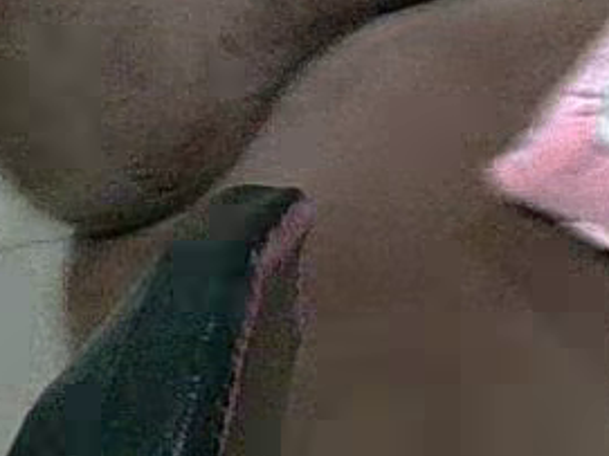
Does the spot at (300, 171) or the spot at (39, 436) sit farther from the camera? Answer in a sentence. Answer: The spot at (300, 171) is the more distant one.
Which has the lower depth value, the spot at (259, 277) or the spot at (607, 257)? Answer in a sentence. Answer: The spot at (259, 277) is in front.
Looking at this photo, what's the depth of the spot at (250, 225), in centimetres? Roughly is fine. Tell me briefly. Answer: Estimated at 8 centimeters.
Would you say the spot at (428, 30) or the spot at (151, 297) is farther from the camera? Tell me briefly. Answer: Looks like the spot at (428, 30).
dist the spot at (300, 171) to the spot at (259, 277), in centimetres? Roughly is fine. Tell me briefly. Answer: approx 58 centimeters
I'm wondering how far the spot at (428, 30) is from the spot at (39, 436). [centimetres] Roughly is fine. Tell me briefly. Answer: Around 70 centimeters, point to point.
